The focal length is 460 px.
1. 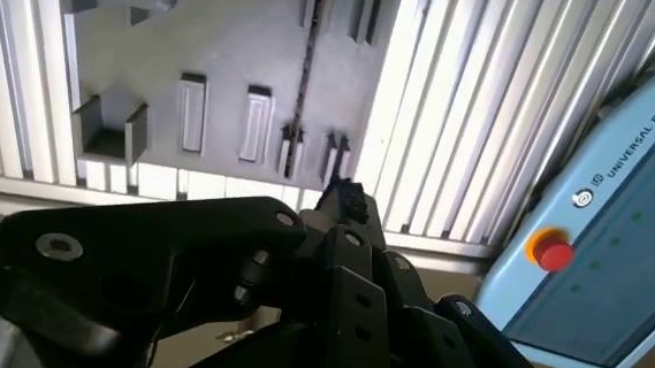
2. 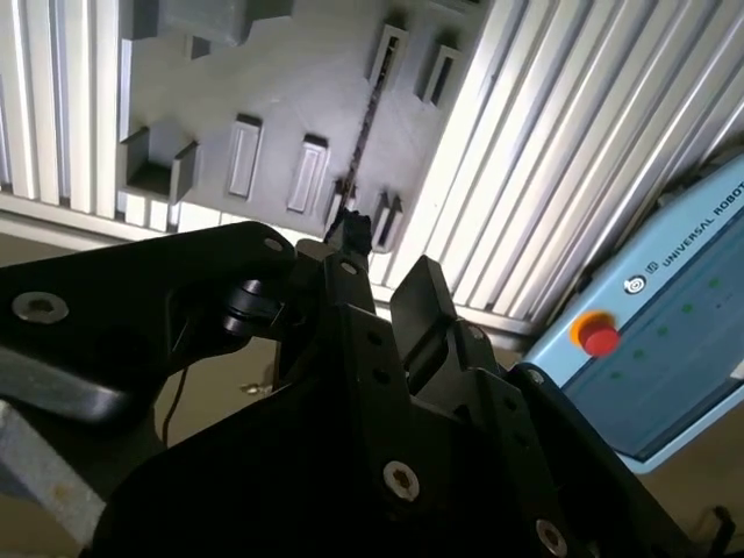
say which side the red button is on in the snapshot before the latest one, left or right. Right
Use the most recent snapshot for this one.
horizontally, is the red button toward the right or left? Right
